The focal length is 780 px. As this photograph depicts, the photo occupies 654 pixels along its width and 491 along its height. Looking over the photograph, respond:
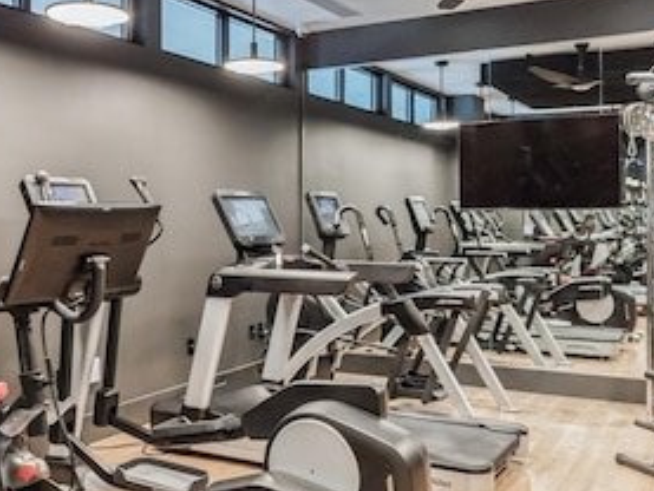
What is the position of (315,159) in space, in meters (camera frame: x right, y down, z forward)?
(-0.12, -0.86, 7.66)

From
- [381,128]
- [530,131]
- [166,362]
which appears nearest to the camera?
[166,362]

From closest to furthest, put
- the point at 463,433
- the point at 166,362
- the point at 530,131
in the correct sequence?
the point at 463,433, the point at 166,362, the point at 530,131

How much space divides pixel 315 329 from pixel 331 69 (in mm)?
2583

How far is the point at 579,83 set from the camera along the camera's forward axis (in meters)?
6.67

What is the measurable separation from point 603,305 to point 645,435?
9.05ft

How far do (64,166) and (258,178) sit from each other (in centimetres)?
224

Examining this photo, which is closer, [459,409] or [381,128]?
[459,409]

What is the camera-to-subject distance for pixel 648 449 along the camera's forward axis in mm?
5115

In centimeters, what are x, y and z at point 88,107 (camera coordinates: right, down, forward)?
(-159, -93, 509)

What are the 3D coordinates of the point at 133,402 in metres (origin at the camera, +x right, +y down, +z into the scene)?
(-1.35, 1.07, 5.49)

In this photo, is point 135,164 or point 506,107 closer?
point 135,164

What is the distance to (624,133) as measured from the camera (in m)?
6.66

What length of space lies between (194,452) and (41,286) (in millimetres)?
2399

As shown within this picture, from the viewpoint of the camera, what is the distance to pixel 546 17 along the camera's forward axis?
638 cm

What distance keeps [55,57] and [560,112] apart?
4.30 m

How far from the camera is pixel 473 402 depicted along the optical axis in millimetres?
6448

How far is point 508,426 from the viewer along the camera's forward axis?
4.87 meters

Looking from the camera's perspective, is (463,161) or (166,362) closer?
(166,362)

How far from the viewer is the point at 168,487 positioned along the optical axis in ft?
12.4

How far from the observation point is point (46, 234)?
107 inches

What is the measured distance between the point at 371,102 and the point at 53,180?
4.61m

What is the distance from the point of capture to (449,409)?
6.05 m
